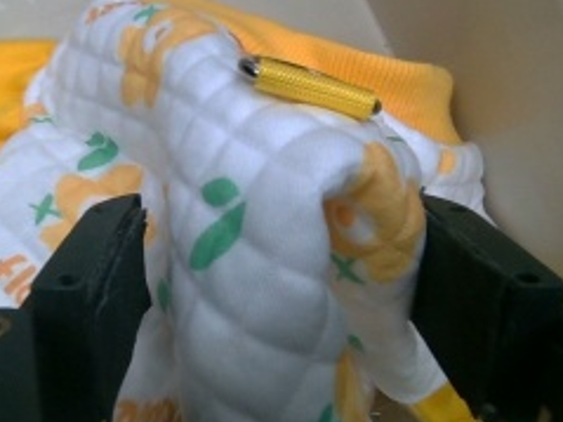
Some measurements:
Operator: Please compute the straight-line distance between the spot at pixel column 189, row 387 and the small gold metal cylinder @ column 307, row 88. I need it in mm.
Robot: 50 millimeters.
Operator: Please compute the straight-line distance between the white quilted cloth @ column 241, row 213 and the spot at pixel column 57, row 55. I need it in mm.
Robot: 104 millimeters.
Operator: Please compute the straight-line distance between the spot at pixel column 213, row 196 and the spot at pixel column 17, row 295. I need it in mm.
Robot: 62 millimeters.
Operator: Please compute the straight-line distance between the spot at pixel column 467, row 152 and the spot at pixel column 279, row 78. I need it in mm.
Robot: 86 millimeters.
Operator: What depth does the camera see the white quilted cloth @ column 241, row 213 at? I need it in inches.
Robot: 2.9 inches.
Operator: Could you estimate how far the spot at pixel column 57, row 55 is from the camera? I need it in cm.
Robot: 14.4 centimeters.
